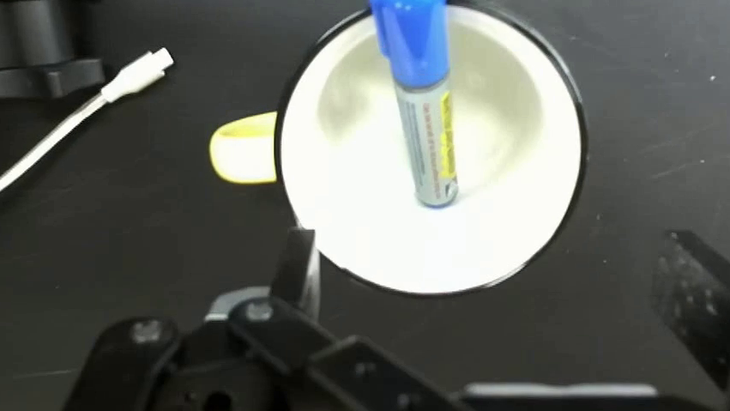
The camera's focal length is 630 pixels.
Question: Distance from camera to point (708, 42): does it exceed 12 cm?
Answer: yes

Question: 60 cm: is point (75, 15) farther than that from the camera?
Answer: no

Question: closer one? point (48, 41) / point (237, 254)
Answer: point (48, 41)

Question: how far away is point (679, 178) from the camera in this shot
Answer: 27.3 cm

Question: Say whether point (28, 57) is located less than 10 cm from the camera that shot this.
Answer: no

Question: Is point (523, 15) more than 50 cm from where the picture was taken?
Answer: no

